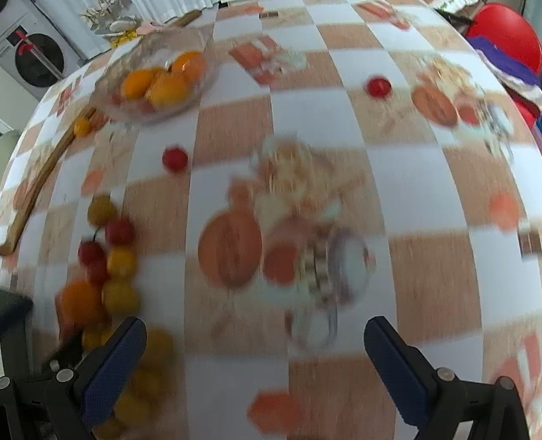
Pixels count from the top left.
point (337,30) distance to camera - 0.235 m
lens-to-point (334,366) distance - 0.124 m
camera depth of point (396,241) - 0.145 m
point (136,109) z distance from camera - 0.187 m
point (440,238) distance from viewpoint - 0.140 m
